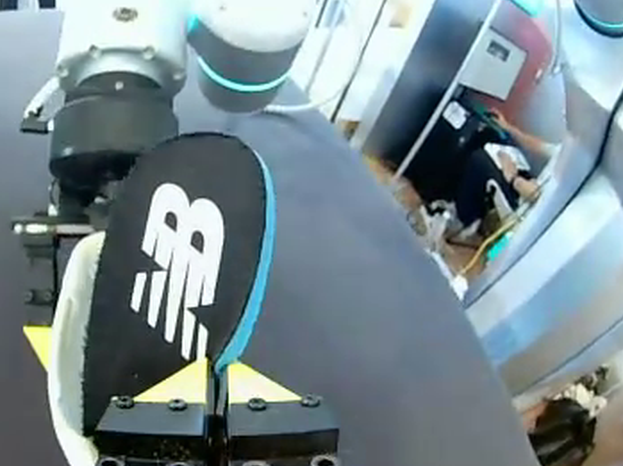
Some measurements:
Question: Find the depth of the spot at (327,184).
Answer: It's 47.6 cm away.

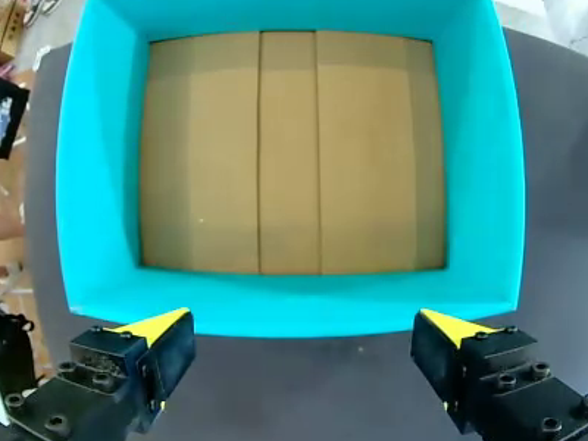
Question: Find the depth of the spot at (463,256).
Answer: It's 28.9 cm away.

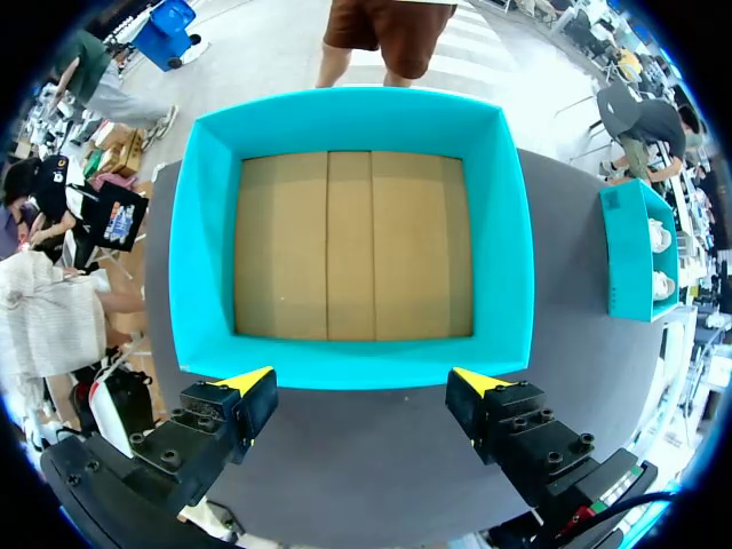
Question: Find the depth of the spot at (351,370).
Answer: It's 22.8 cm away.

